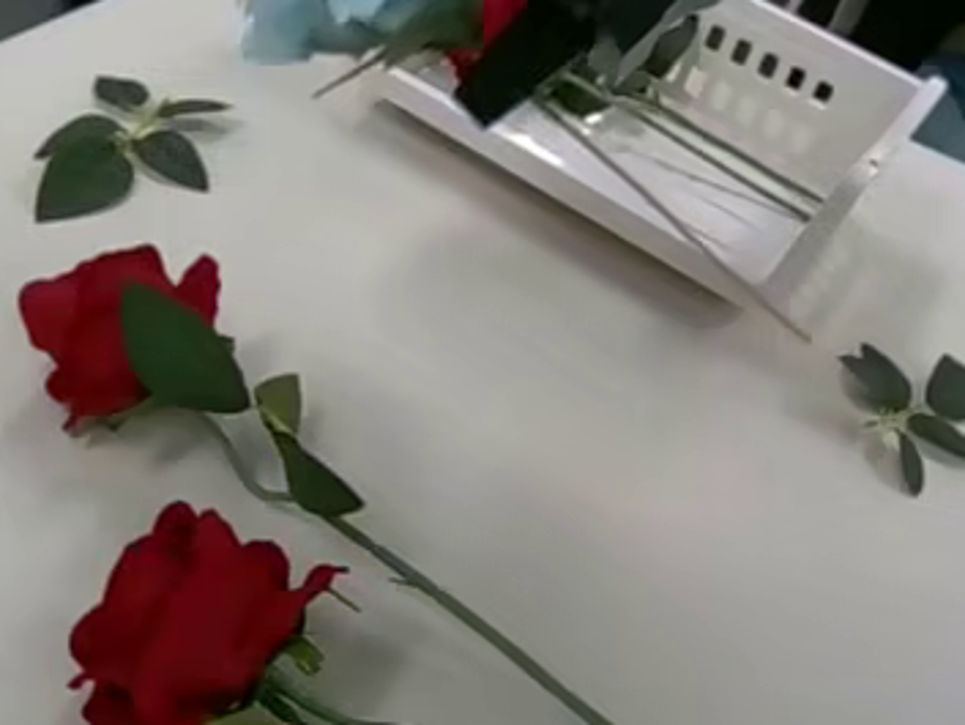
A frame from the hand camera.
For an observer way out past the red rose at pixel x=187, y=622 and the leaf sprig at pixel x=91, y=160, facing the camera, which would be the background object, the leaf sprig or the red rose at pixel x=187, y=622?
the red rose
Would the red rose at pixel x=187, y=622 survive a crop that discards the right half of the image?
yes
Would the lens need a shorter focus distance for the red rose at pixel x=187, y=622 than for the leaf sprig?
yes
